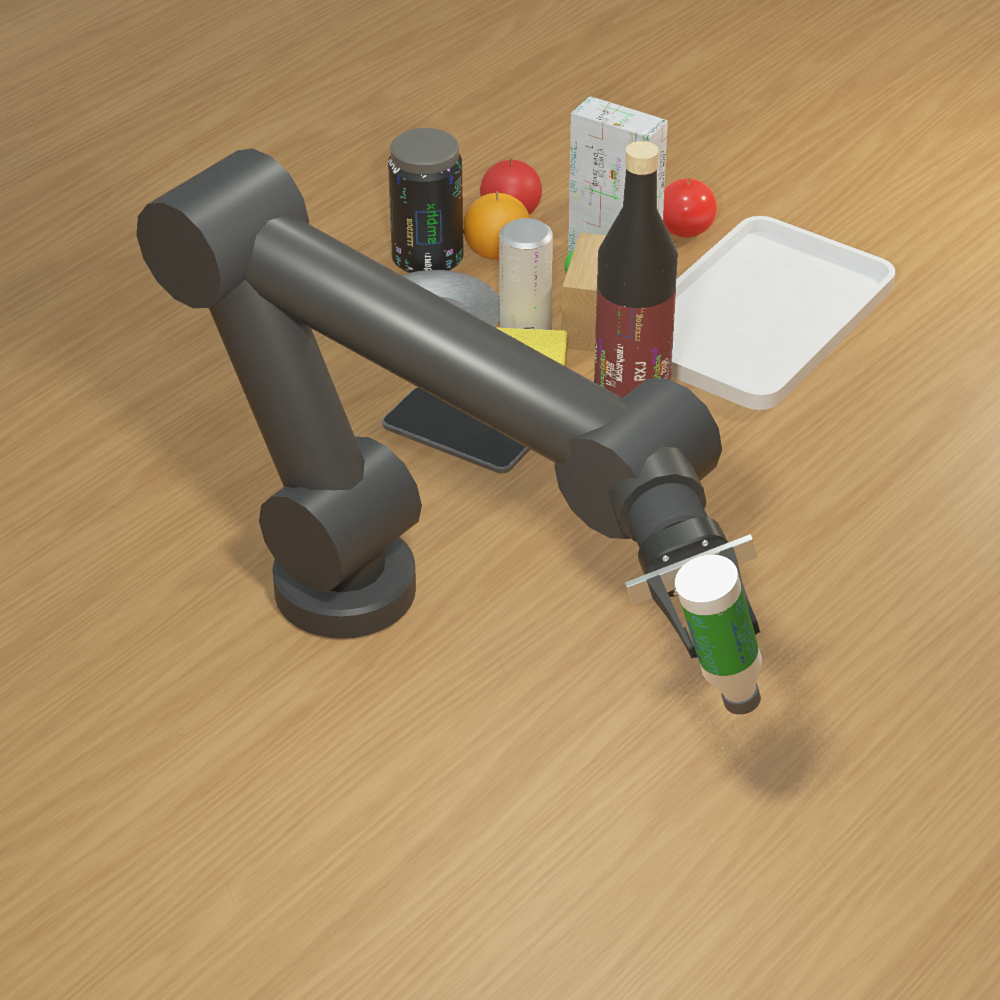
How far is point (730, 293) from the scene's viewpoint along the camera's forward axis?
2508 millimetres

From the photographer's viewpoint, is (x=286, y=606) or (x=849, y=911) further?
(x=286, y=606)

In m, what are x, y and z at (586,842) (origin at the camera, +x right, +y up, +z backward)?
(0.071, -0.279, -1.929)

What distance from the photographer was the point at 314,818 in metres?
1.949

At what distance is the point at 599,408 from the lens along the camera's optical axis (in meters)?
1.976

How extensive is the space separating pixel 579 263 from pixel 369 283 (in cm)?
49.9

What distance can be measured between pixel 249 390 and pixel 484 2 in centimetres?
113.1

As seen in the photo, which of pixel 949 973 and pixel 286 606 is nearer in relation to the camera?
pixel 949 973

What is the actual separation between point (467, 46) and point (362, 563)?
1.044 m

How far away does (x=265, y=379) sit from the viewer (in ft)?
6.578

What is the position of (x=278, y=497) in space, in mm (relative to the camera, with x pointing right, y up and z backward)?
(-192, 2, -2048)

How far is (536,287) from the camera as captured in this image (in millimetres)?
2382

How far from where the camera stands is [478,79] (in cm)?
285.2

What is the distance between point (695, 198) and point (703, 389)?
272 millimetres

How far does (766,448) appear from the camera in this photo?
7.595 ft

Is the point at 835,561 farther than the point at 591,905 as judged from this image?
Yes

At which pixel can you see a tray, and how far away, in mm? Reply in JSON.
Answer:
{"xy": [770, 309], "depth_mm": 2486}

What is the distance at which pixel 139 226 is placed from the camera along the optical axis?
197.2 centimetres

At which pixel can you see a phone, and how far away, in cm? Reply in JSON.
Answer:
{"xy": [452, 432], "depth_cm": 232.2}
